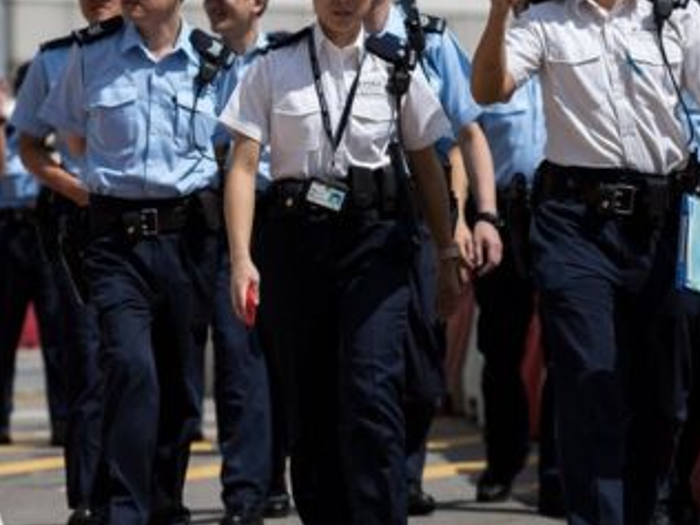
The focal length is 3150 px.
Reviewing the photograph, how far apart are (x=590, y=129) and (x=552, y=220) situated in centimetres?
29

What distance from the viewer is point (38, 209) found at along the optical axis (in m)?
11.3

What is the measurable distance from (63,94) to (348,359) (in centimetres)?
216

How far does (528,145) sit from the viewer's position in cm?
1242

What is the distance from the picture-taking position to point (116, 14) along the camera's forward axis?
38.7ft

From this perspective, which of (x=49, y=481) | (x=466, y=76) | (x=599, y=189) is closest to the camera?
(x=599, y=189)

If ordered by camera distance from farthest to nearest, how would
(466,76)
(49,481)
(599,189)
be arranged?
(49,481)
(466,76)
(599,189)

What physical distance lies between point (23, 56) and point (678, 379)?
3906 centimetres

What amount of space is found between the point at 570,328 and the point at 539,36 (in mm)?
880

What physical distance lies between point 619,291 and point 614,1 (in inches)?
33.8

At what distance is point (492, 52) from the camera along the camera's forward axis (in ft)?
28.8

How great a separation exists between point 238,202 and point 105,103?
5.13 ft

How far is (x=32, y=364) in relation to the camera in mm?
24459

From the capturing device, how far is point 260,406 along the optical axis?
1178 cm

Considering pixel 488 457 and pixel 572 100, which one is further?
pixel 488 457

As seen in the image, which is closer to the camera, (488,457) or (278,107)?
(278,107)

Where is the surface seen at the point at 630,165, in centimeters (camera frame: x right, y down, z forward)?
(82, -28, 914)

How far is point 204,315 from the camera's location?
34.8 feet

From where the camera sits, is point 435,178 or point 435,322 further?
point 435,322

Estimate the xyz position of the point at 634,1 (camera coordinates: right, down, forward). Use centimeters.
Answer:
(84, -77, 926)

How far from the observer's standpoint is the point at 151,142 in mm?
10533

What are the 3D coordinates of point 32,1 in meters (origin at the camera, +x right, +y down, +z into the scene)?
(-4.81, -3.96, 47.63)

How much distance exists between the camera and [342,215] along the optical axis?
916cm
